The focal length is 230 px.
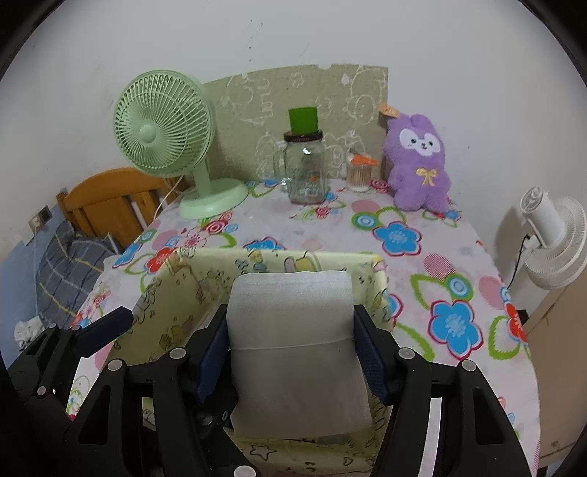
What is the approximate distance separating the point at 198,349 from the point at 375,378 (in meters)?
0.069

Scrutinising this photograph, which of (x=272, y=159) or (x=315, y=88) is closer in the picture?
(x=315, y=88)

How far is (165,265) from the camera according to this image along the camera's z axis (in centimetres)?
19.1

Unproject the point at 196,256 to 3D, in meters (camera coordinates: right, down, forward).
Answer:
(-0.091, 0.005, 0.203)

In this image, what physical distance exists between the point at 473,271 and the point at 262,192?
0.458 m

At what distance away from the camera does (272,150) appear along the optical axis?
1.713 feet

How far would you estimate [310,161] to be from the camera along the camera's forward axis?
387 millimetres

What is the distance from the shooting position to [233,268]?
201 millimetres

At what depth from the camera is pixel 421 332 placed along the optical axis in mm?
211

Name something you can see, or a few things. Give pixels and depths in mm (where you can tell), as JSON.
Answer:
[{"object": "counter", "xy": [422, 257], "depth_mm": 298}, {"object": "white fan", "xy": [554, 242]}]

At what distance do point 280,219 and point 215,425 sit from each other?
37.4cm

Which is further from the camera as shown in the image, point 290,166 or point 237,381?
point 290,166

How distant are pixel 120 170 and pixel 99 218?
35.4 cm

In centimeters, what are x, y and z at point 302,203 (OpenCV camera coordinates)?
(2.2, -9.4, 44.0)

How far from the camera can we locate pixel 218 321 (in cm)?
9.8

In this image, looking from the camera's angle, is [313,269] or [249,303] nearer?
[249,303]

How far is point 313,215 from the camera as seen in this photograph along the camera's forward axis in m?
0.411

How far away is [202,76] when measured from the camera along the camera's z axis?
398 mm
